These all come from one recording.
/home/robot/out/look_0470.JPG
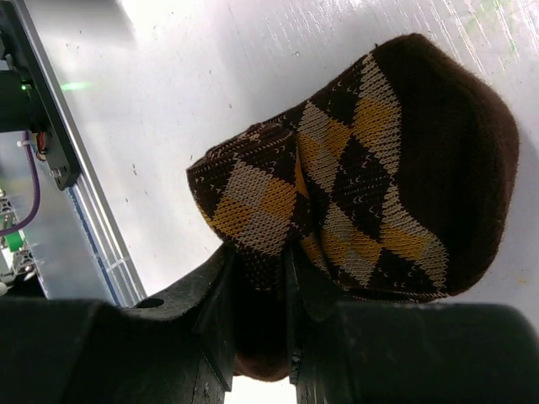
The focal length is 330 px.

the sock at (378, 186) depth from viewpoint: 10.9 centimeters.
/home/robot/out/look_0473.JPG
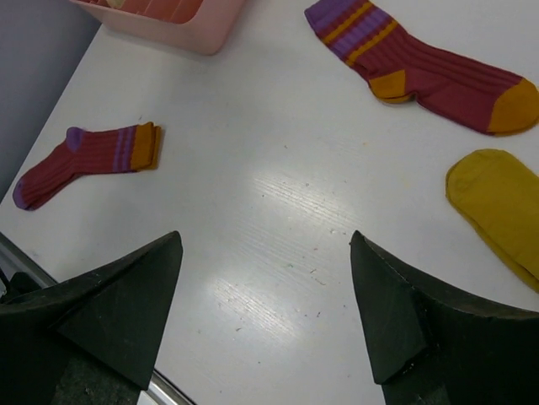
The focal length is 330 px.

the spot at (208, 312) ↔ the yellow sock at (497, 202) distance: 37.7 centimeters.
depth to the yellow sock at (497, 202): 36.0 centimeters.
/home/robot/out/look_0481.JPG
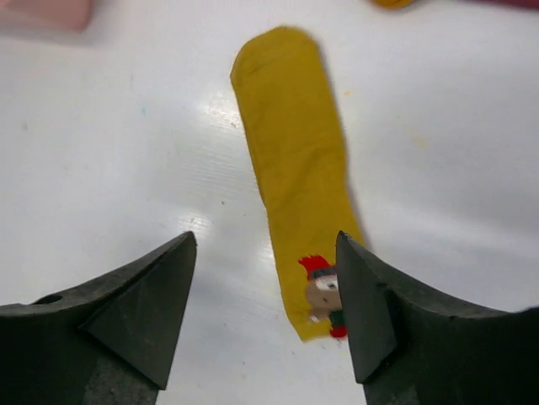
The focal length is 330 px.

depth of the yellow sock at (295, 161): 27.9 centimeters.
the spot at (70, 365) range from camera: 6.2 centimeters.
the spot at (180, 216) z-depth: 33.4 centimeters.
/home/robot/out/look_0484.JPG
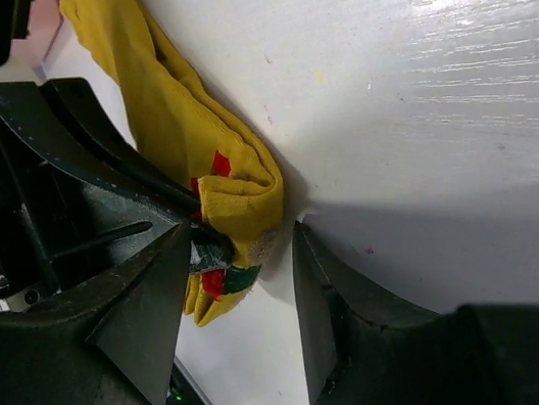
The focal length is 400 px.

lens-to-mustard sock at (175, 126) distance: 17.6 centimeters.
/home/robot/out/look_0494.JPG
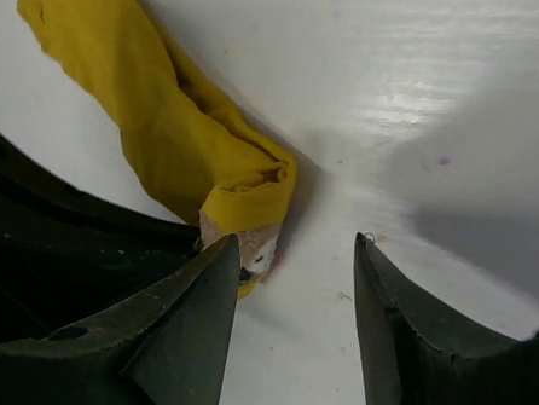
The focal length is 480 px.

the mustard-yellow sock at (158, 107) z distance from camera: 19.5 centimeters.
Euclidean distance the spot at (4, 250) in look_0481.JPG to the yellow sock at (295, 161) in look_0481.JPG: 40.4 centimeters.
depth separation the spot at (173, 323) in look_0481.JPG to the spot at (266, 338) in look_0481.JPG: 20.3 centimeters.
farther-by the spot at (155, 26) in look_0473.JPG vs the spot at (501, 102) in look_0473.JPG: 14.8 centimeters.
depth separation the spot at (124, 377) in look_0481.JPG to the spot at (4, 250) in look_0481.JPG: 33.9 centimeters.
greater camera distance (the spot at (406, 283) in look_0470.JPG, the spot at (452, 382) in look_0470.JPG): The spot at (406, 283) in look_0470.JPG.
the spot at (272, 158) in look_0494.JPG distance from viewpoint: 18.1 centimeters.
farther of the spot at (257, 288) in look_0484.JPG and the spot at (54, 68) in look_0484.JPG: The spot at (54, 68) in look_0484.JPG.
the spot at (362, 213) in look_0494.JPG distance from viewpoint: 16.4 centimeters.
